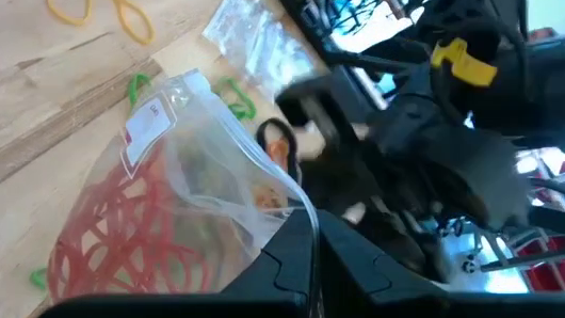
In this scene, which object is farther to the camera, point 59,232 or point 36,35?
point 36,35

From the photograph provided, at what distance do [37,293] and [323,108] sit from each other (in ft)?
0.689

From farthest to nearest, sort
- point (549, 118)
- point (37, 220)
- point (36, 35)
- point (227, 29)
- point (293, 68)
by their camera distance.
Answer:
point (293, 68) → point (227, 29) → point (36, 35) → point (37, 220) → point (549, 118)

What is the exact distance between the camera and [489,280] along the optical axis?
3.435 meters

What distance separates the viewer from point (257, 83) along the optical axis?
48.6cm

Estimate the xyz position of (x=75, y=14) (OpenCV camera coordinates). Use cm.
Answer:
(-18.7, -13.0, 31.2)

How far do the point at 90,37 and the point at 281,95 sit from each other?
0.212 metres

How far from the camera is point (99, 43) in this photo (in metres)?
0.319

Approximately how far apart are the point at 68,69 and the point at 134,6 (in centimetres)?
12.4

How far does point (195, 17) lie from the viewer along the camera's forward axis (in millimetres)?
444

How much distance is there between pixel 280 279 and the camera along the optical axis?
63 millimetres

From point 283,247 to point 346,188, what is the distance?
0.143 meters

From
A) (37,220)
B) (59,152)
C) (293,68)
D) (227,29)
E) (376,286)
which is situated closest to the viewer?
(376,286)

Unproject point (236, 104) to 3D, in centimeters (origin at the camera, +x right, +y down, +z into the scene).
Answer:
(-5.8, -6.8, 43.4)

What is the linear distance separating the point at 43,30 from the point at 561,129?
0.377 metres

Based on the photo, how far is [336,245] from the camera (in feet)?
0.255

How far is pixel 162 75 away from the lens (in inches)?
14.26

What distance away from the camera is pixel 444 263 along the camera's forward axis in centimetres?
24.3

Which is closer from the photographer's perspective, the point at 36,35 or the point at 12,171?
the point at 12,171

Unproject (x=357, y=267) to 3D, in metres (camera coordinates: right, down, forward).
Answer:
(0.015, 0.021, 0.067)

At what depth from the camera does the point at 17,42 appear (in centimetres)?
26.4

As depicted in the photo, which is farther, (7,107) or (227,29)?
(227,29)

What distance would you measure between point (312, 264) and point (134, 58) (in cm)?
33.0
